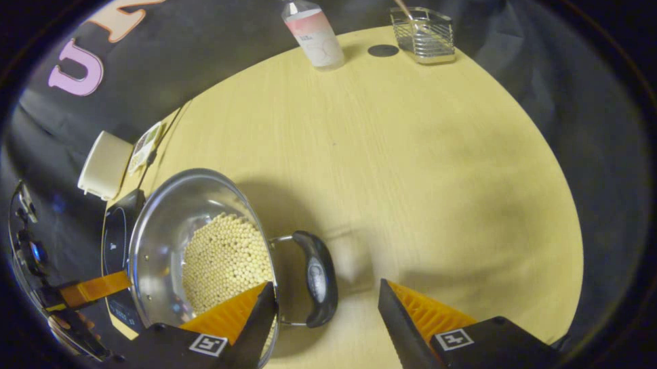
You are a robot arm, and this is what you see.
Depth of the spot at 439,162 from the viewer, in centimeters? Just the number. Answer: 20.8
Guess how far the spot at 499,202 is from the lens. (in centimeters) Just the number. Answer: 16.9
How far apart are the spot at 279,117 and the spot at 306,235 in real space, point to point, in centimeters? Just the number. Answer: 23.9
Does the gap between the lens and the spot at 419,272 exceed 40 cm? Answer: Nope
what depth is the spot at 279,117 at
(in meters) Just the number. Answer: 0.315
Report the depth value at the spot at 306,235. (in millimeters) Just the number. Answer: 144
